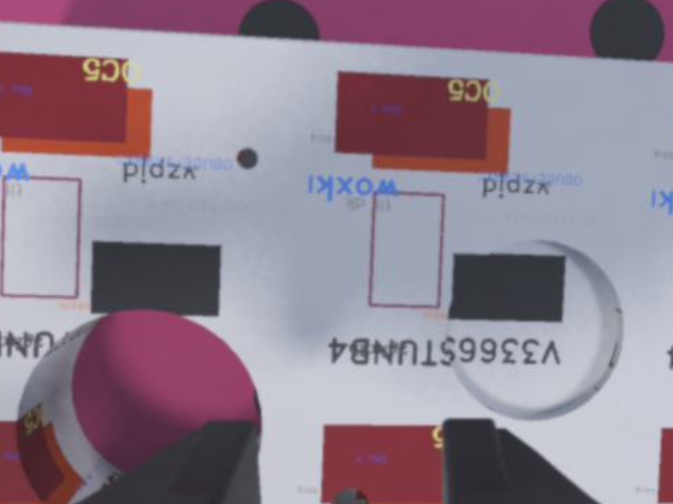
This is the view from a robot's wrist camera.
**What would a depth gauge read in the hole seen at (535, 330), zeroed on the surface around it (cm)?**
0.3 centimetres.

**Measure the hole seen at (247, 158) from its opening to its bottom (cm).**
0.6 centimetres.

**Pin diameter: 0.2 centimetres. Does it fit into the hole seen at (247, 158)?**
Yes.

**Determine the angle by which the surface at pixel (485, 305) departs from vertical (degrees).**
90 degrees.

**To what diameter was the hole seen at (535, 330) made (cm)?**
3.5 centimetres.

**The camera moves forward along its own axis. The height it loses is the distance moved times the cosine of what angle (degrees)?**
5 degrees.

